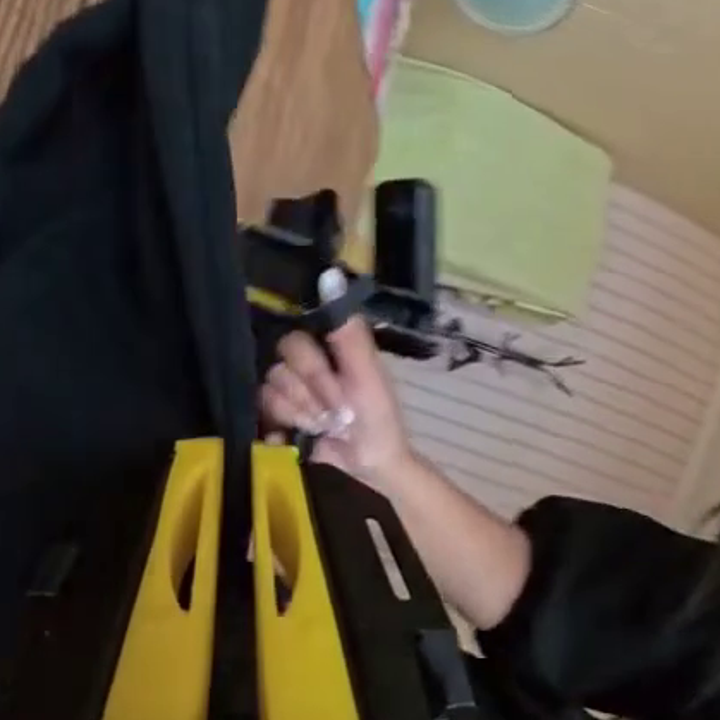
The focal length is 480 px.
depth of the point at (x=487, y=200) = 2.5 metres
depth of the point at (x=624, y=478) = 2.9 metres
depth of the point at (x=641, y=296) = 2.9 metres
depth of the point at (x=456, y=232) = 2.5 metres
depth of the point at (x=497, y=463) = 3.0 metres
depth of the point at (x=664, y=323) = 2.9 metres
sensor-to-point at (x=633, y=201) distance = 2.8 metres
spatial distance the point at (x=664, y=323) to the point at (x=456, y=232) = 1.5 metres
